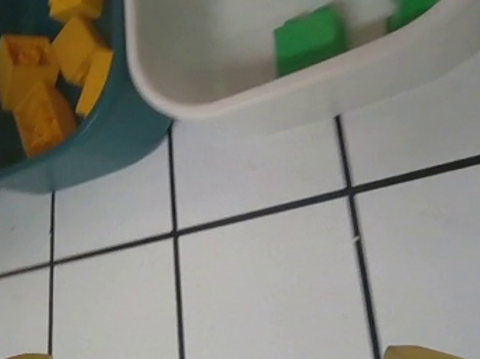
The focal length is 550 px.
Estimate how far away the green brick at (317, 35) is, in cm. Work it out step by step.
Physical size ≈ 3.3 cm
Opposite edges: (276, 51), (343, 26)
Size in the image = √((343 − 276)² + (51 − 26)²) = 72 px
Depth = focal length × physical size ÷ size in the image = 550 × 3.3 ÷ 72 = 25.2 cm
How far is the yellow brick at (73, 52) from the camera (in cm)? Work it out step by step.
Physical size ≈ 3.6 cm
Opposite edges: (62, 69), (93, 25)
Size in the image = √((93 − 62)² + (69 − 25)²) = 54 px
Depth = focal length × physical size ÷ size in the image = 550 × 3.6 ÷ 54 = 36.7 cm
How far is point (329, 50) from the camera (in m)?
0.255
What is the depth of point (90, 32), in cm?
36.0
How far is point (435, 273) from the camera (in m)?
0.221
